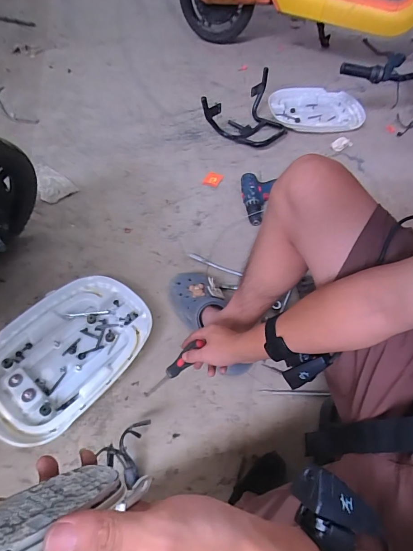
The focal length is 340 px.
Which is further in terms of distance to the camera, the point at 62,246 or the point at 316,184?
the point at 62,246

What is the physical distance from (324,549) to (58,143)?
129.6 cm

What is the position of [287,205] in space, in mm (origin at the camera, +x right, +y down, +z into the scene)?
(110, -96, 458)

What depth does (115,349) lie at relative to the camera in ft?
2.491

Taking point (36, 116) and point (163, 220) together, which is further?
point (36, 116)

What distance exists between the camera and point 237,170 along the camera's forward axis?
3.733 ft

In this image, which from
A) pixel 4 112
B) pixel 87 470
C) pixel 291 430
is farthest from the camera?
pixel 4 112

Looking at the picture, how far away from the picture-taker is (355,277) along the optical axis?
378 millimetres

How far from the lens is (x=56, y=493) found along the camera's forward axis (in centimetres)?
21.9

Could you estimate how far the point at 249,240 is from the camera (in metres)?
0.957

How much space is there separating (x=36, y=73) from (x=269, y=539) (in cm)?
176.4

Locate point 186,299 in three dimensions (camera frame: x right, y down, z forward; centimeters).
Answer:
(-4.3, 5.2, 77.6)

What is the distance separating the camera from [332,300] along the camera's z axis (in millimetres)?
385

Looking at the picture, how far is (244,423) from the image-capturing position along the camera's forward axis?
2.225 ft

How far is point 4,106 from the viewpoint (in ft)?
4.284

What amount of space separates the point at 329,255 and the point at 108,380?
50.1 cm

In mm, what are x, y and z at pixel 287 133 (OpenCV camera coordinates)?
(299, -526, 1242)

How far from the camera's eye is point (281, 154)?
1189mm

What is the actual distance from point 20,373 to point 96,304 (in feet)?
0.663

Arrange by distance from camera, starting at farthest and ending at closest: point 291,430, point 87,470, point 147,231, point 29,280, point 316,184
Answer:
point 147,231 → point 29,280 → point 291,430 → point 316,184 → point 87,470

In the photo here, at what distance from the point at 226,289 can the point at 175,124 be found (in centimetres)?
77.3

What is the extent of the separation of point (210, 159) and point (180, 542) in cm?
112.9

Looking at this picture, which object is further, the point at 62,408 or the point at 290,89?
the point at 290,89
